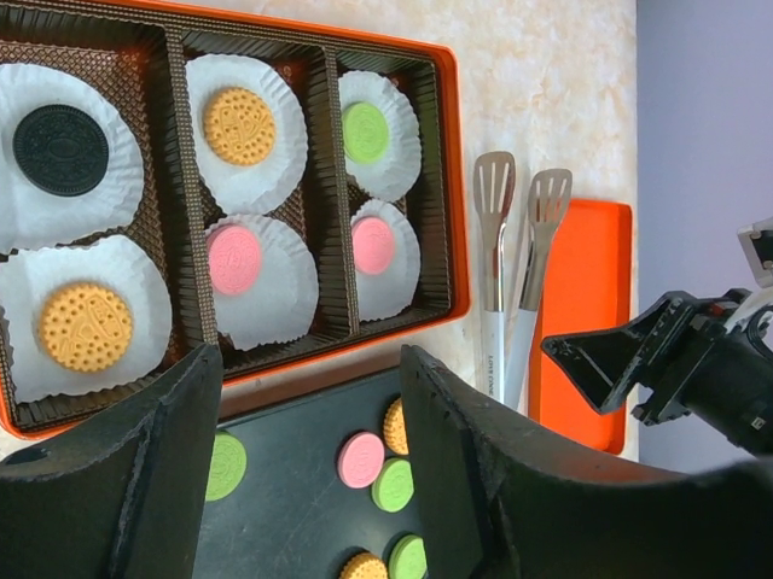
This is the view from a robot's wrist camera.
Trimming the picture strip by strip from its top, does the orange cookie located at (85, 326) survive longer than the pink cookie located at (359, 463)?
no
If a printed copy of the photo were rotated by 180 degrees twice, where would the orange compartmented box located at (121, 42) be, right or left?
left
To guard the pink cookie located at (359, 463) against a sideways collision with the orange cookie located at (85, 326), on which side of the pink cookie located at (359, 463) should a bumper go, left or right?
left
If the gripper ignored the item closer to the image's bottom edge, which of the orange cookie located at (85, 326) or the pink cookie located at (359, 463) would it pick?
the orange cookie
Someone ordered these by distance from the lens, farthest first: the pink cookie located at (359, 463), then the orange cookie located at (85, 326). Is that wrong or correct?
correct
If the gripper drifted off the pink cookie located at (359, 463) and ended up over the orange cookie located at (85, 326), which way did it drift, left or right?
left
